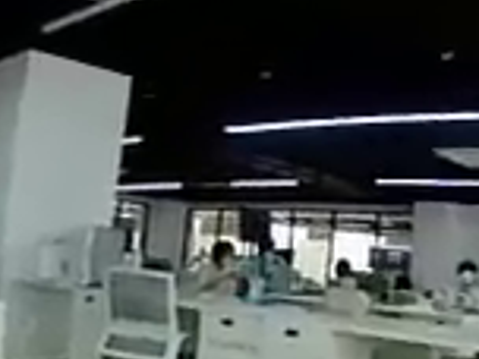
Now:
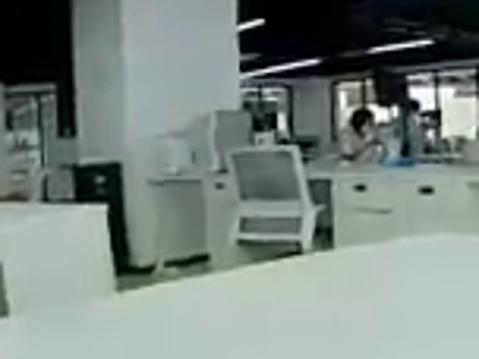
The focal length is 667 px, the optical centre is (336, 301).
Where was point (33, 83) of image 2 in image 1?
out of view
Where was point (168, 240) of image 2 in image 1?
[26, 343]
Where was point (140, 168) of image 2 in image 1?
[11, 267]
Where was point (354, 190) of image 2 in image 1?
[222, 324]
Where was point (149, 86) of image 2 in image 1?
[32, 188]
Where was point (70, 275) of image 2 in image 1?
out of view
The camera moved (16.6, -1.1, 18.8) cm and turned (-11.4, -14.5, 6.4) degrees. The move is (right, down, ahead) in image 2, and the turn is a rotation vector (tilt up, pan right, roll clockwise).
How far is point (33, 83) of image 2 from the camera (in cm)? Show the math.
Match in image 1: out of view, so can't triangulate
Estimated depth ≈ 508.4 cm
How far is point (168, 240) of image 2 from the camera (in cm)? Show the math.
Match in image 1: (26, 343)
Lens distortion: too large to triangulate
Estimated depth ≈ 482.2 cm
